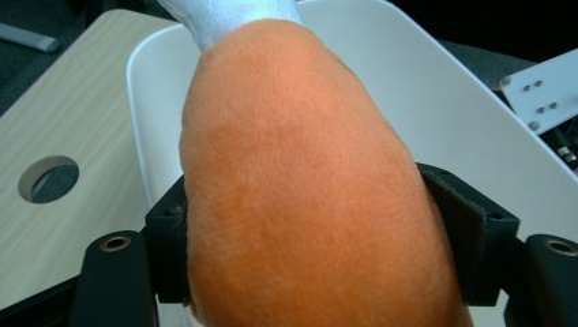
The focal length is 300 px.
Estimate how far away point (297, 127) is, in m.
0.067
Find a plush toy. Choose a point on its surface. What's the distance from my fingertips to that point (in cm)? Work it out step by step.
Where the fingertips would meet: pixel (314, 183), depth ≈ 11.4 cm
Plush toy: pixel (319, 251), depth ≈ 6.1 cm
Forward = object depth - fingertip depth = 6.1 - 11.4 = -5.3 cm
Right of the fingertips ≈ -0.3 cm
Down from the fingertips ≈ 1.1 cm
Straight-line distance = √(forward² + right² + down²) = √((-5.3)² + (-0.3)² + 1.1²) = 5.4 cm
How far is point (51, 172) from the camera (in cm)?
29.0
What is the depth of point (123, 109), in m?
0.315
